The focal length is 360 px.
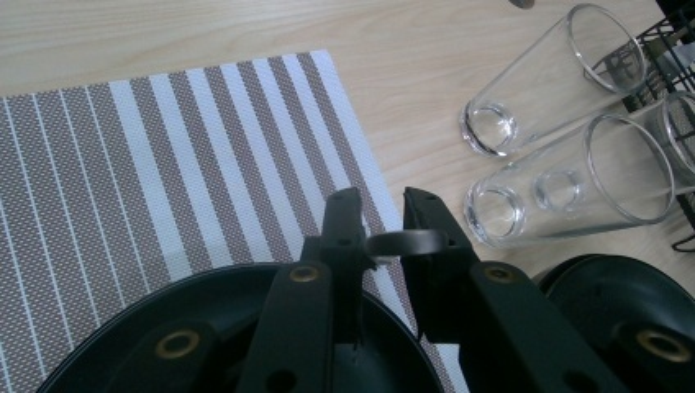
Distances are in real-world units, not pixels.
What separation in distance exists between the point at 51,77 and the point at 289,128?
142mm

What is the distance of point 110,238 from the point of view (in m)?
0.195

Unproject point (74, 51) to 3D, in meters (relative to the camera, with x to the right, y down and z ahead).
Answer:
(-0.169, -0.090, 0.218)

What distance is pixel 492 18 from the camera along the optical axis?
1.168 feet

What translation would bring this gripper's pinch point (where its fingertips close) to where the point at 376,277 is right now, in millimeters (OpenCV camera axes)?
(9, 47, 124)

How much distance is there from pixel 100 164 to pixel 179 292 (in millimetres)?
94

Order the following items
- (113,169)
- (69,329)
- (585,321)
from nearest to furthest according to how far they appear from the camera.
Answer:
(69,329) → (113,169) → (585,321)

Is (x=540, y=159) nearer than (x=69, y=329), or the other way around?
(x=69, y=329)

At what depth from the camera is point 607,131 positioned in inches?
8.13

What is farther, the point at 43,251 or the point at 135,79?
the point at 135,79

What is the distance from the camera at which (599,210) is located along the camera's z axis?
18.0 centimetres

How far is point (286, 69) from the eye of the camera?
0.262 metres

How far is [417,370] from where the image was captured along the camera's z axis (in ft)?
0.676

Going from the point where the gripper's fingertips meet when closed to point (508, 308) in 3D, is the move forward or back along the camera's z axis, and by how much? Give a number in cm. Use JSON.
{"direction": "back", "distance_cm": 5.2}

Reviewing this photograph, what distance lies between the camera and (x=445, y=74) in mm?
313

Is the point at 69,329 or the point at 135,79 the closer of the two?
the point at 69,329

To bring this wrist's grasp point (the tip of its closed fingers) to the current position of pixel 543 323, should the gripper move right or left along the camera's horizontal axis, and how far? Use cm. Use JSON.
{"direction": "right", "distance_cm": 2.3}

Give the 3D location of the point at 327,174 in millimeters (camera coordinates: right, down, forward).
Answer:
(-15, -16, 248)

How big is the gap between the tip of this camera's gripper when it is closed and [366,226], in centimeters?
13.3

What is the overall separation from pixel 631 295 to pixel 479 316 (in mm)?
295

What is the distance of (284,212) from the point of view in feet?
0.757

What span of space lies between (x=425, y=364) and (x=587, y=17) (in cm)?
23.7

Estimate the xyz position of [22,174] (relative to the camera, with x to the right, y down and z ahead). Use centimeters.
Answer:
(-17.6, -1.2, 19.1)

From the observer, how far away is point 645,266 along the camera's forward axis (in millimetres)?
273

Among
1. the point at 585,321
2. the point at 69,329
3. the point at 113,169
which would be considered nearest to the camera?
the point at 69,329

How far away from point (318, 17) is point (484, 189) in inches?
7.41
